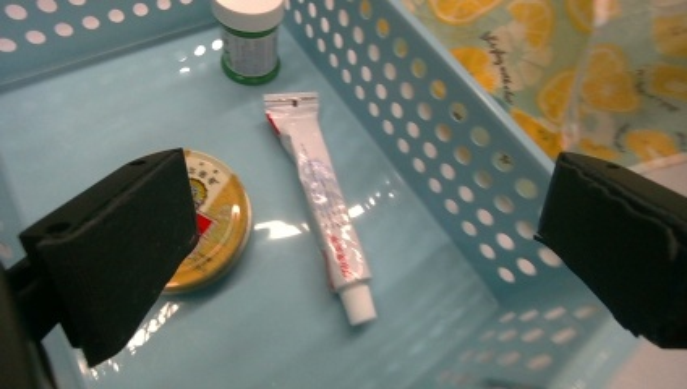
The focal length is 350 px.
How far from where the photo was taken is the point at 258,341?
0.17 metres

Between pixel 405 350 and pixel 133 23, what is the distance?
26.0cm

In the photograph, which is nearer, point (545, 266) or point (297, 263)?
point (545, 266)

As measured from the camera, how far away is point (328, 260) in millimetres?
173

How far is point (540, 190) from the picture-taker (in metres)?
0.14

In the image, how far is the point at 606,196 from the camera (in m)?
0.07

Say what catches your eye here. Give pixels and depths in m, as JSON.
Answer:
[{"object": "small white-capped bottle", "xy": [247, 36], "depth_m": 0.201}, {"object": "white tube", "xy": [321, 205], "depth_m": 0.183}, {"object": "round yellow tin", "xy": [211, 219], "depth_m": 0.168}]

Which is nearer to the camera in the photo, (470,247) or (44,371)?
(44,371)

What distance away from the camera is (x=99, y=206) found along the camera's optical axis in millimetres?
60

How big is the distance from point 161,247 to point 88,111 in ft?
0.62

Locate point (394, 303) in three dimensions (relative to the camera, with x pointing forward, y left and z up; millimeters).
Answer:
(186, -27, -58)

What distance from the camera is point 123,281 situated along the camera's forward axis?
6.3 centimetres

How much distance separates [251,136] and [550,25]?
190 millimetres

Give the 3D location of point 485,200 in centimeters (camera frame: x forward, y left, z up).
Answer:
(16.9, -6.8, -0.3)

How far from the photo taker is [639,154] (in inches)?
10.19

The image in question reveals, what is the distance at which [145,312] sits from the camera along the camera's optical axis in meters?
0.07

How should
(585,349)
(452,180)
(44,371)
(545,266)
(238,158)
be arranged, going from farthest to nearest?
(238,158)
(452,180)
(545,266)
(585,349)
(44,371)

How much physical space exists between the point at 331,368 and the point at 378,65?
0.520 ft
